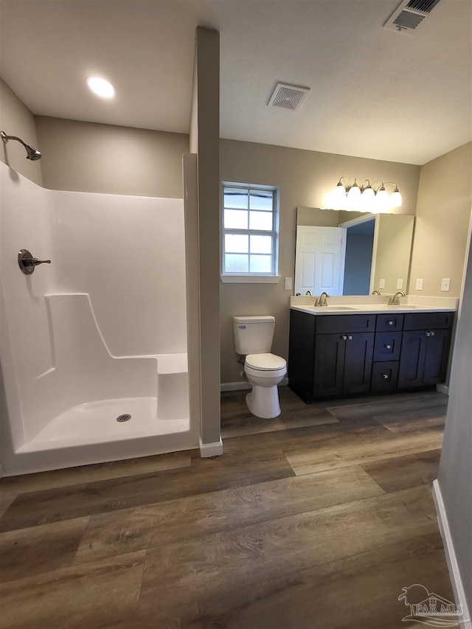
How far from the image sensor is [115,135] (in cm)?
198

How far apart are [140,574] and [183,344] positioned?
149 centimetres

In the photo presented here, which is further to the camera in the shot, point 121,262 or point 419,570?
point 121,262

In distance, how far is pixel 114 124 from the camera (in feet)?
6.47

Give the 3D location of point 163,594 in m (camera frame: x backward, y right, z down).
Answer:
(-0.83, -0.25, 0.98)

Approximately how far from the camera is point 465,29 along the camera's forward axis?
4.01 ft

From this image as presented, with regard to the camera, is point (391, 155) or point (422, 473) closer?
point (422, 473)

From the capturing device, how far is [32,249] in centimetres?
164

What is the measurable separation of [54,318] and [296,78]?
2.38 metres

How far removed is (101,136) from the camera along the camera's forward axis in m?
1.96

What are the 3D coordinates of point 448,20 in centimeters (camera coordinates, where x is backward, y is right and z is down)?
(-118, 106, -146)

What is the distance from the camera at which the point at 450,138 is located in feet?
6.88

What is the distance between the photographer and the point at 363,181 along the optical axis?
248 centimetres

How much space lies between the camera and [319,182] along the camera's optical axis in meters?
2.38

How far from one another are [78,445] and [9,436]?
0.35 metres

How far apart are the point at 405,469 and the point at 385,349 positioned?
1054 millimetres

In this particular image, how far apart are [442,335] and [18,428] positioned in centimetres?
343

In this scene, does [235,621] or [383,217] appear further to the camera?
[383,217]

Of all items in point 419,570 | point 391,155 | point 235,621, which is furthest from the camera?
point 391,155

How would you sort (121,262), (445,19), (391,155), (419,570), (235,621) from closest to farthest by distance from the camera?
(235,621)
(419,570)
(445,19)
(121,262)
(391,155)

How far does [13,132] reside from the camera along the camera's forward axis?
1.60m

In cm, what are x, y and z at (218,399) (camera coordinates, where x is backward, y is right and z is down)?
(-146, -11, 52)

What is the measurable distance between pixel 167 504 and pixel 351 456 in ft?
3.71
